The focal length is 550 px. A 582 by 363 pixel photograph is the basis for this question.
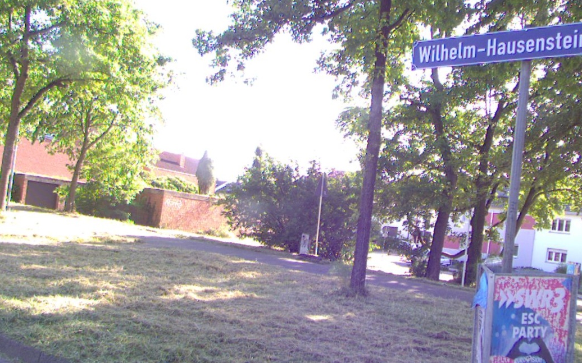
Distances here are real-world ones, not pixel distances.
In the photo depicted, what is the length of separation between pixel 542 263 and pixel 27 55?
45.4m

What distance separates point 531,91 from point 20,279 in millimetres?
7188

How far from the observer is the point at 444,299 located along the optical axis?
1207 centimetres

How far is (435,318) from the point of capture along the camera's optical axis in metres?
8.41

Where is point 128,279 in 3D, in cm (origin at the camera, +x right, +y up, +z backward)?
(-256, -150, -879)

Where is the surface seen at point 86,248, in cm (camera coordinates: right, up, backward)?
(-479, -154, -1319)

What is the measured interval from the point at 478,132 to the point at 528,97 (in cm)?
2402

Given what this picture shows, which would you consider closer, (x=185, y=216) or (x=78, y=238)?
(x=78, y=238)

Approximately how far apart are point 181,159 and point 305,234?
196 ft

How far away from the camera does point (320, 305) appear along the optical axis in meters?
8.56

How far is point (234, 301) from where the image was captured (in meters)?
8.07

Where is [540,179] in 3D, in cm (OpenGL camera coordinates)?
(980, 6, -2139)

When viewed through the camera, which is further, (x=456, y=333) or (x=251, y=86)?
(x=251, y=86)

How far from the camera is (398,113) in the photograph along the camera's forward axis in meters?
24.9

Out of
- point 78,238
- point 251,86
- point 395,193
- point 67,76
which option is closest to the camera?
point 251,86

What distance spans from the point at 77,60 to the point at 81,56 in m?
0.28

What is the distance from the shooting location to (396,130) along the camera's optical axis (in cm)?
2864

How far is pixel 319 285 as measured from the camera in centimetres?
1201

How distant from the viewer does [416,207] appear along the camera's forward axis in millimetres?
21406

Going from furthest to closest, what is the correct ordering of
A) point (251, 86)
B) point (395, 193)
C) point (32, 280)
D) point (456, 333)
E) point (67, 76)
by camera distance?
1. point (395, 193)
2. point (67, 76)
3. point (251, 86)
4. point (32, 280)
5. point (456, 333)

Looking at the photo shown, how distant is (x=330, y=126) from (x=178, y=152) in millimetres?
58092

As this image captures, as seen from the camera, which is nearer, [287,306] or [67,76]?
[287,306]

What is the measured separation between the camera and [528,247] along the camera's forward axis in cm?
5001
